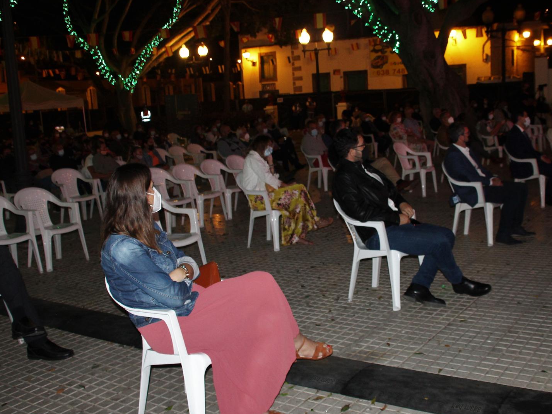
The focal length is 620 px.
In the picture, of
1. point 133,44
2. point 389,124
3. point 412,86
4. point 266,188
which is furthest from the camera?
point 412,86

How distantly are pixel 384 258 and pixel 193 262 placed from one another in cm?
339

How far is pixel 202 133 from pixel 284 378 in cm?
1132

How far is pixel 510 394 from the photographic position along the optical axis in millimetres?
3367

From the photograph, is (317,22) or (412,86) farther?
(412,86)

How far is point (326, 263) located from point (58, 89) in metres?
39.3

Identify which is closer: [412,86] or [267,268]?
[267,268]

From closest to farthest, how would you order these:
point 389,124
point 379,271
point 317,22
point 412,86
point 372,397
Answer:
point 372,397, point 379,271, point 389,124, point 317,22, point 412,86

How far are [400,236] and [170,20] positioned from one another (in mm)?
20660

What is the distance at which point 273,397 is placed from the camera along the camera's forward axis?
3.33 meters

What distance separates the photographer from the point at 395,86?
1244 inches

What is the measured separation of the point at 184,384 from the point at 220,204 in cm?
755

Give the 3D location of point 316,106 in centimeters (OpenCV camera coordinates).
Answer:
(168, -416, 2556)

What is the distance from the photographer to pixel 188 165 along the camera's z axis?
8971 mm

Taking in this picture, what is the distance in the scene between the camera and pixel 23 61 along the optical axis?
38.6 meters

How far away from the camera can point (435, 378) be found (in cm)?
367

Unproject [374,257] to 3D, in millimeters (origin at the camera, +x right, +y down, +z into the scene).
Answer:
(867, 449, 5397)

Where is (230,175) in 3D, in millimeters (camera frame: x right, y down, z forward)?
(-1019, -714, 14035)

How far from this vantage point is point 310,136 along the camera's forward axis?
473 inches

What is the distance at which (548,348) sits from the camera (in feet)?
13.0

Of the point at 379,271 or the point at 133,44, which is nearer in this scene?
the point at 379,271

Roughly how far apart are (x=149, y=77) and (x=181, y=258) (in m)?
45.7

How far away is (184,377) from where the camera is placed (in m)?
3.36
